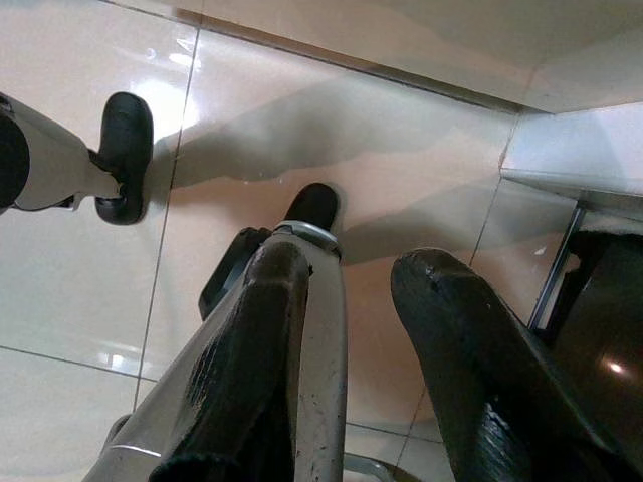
Question: How far from the camera would you say the spot at pixel (219, 221) is? No need to be exact.
Answer: around 629 millimetres

Question: Tell me the distance from the camera to the spot at pixel (419, 135). No need to be exact.
Answer: around 600 millimetres

Question: Give me the depth of the spot at pixel (509, 277). No need to be exact.
Answer: around 650 millimetres

Question: Depth to the spot at pixel (363, 212), please. No need to be exact.
Answer: around 625 millimetres

